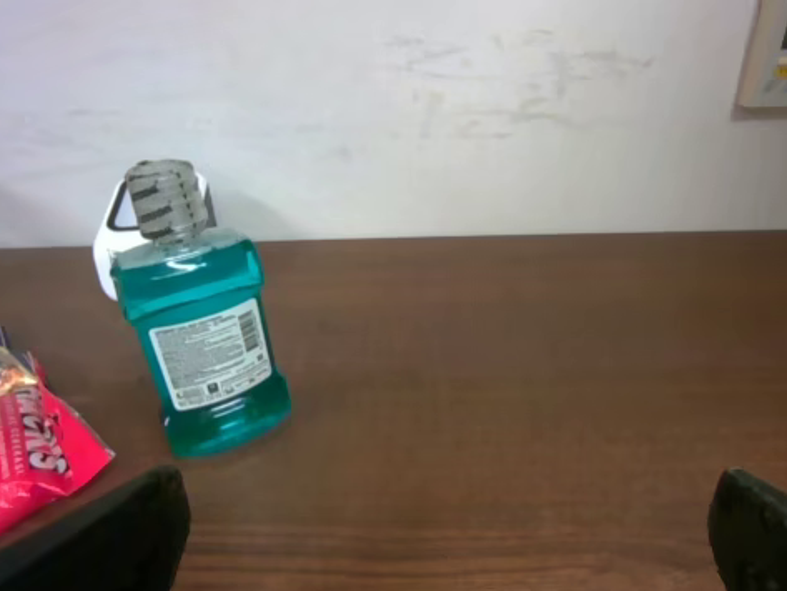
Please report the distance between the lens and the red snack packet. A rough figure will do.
29 cm
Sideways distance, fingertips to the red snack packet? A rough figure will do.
Left by 24 cm
